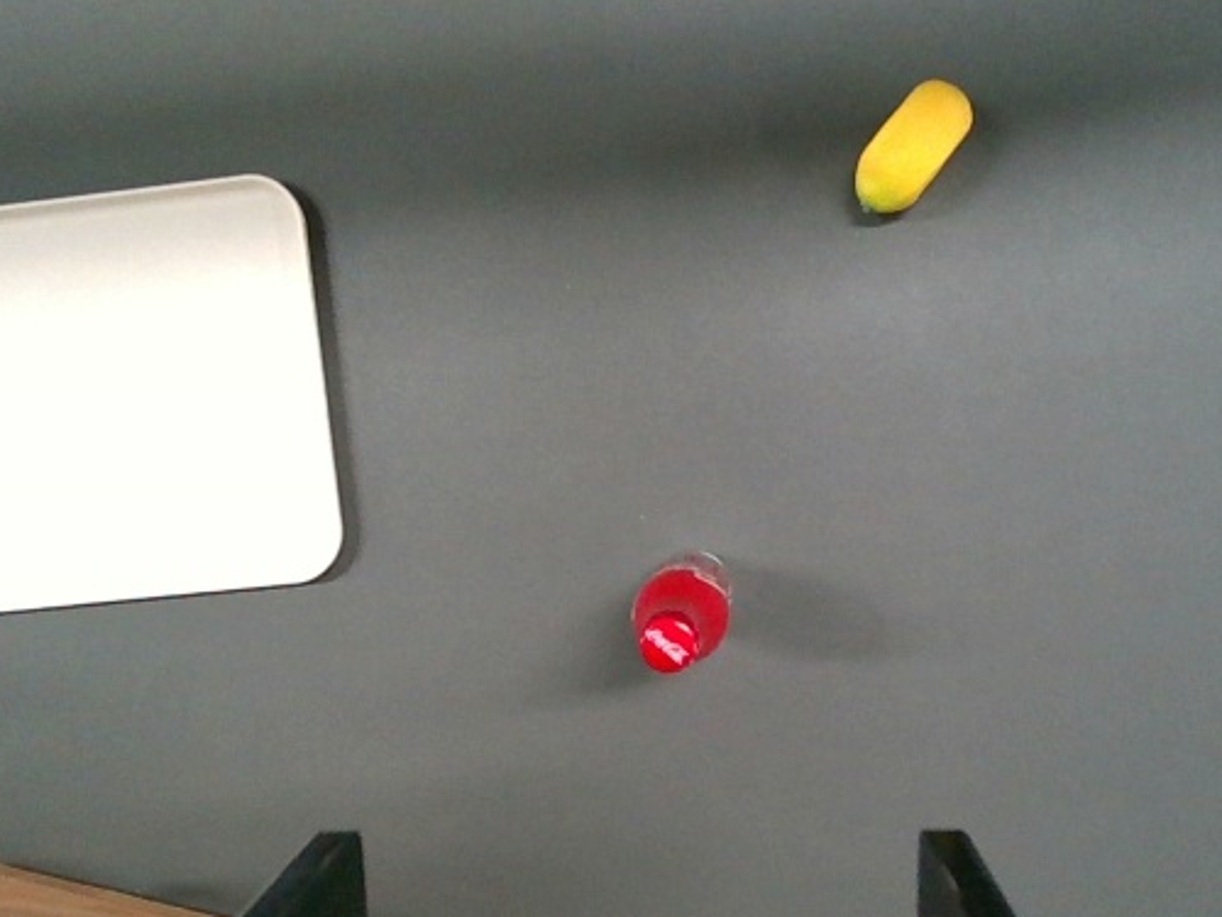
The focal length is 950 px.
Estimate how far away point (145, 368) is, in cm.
61.6
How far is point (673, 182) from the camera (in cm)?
59.8
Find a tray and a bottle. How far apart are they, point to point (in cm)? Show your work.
Tray: at (94, 404), depth ≈ 61.9 cm
Bottle: at (680, 617), depth ≈ 46.3 cm
Offset across the image ≈ 41.0 cm
Depth offset = 61.9 − 46.3 = 15.6 cm
Straight-line distance = √(offset across the image² + depth offset²) = √(41.0² + 15.6²) = 43.9 cm
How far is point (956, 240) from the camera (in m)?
0.59
